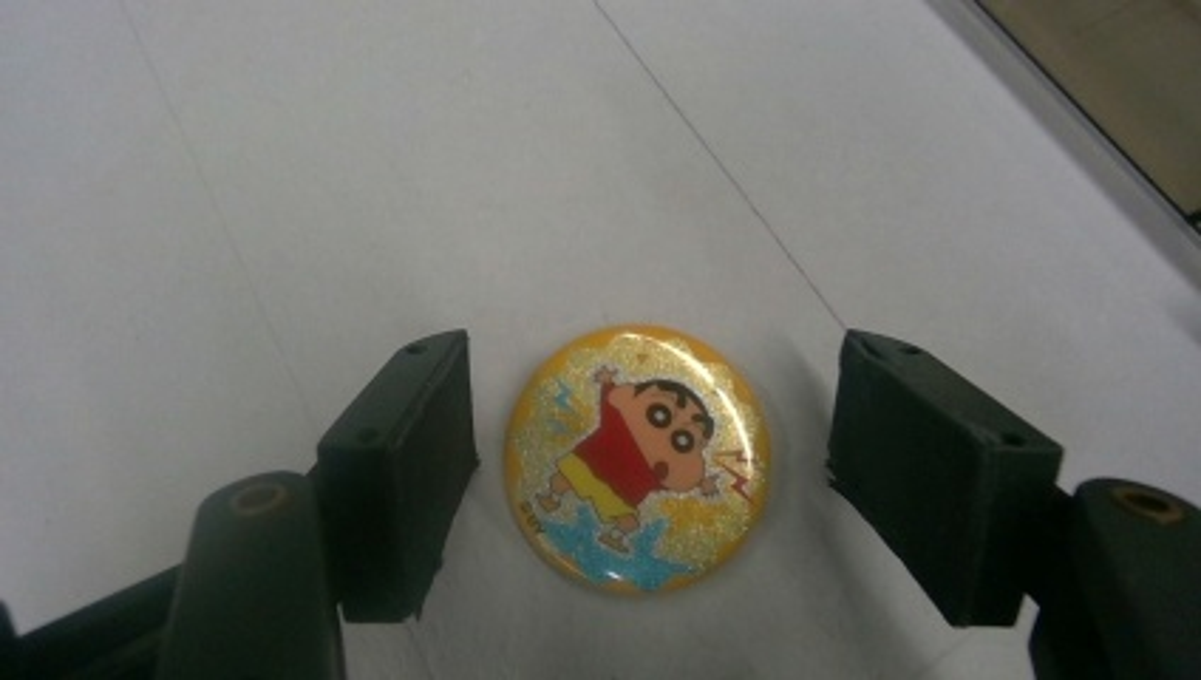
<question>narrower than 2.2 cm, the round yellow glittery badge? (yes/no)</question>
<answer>no</answer>
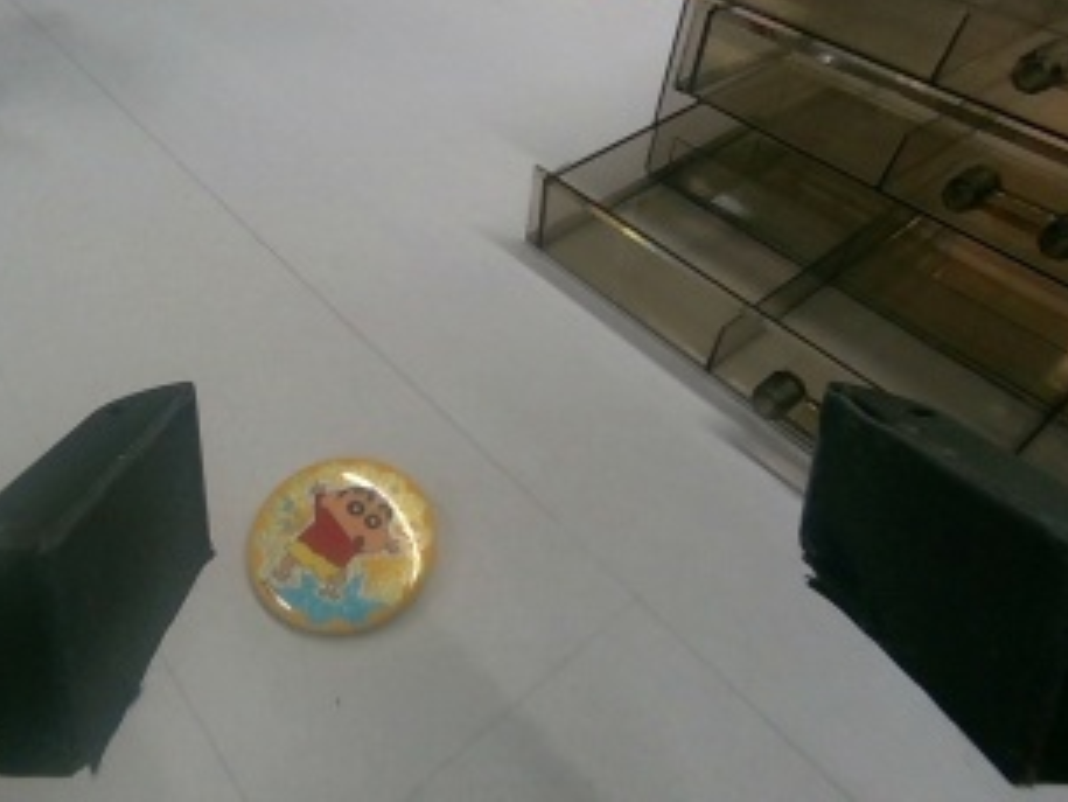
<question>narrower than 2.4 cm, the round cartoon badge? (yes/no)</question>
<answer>no</answer>
